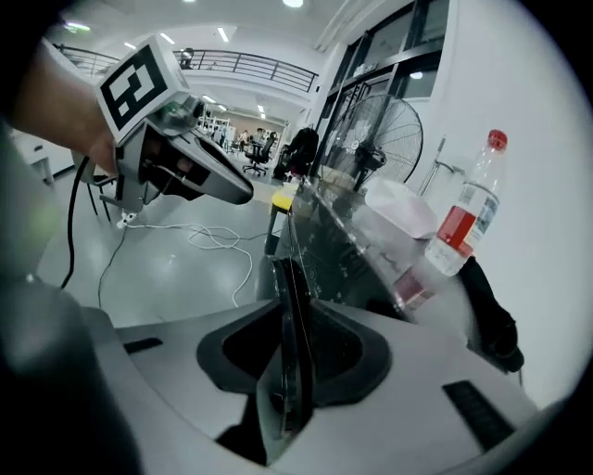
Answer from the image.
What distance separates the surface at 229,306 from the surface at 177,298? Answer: 0.327 meters
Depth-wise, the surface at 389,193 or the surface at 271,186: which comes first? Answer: The surface at 389,193
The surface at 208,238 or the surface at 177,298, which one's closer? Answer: The surface at 177,298
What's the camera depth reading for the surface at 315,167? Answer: 2.905 meters
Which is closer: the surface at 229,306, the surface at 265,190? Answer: The surface at 229,306
